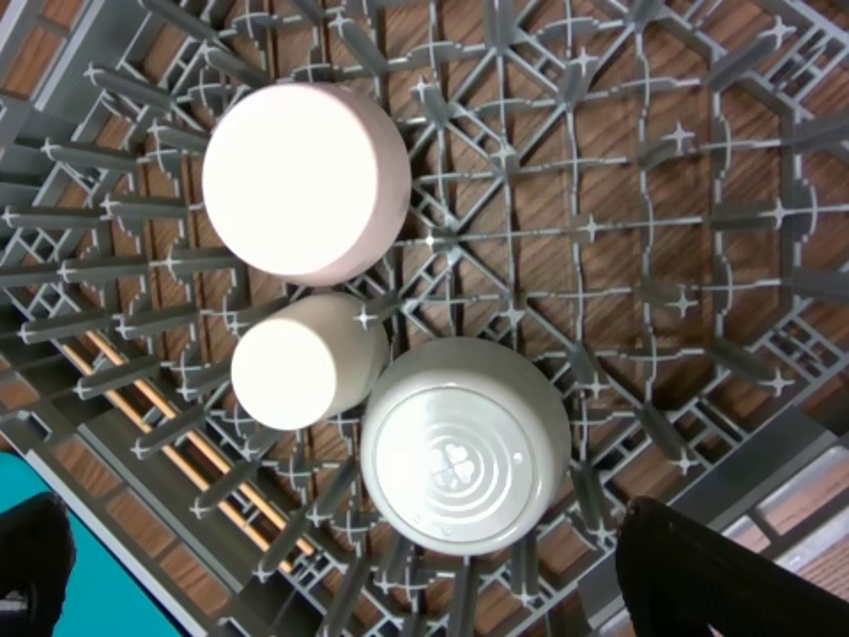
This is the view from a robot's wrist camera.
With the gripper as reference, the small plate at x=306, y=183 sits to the left.
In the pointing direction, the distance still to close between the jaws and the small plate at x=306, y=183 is 22.7 centimeters.
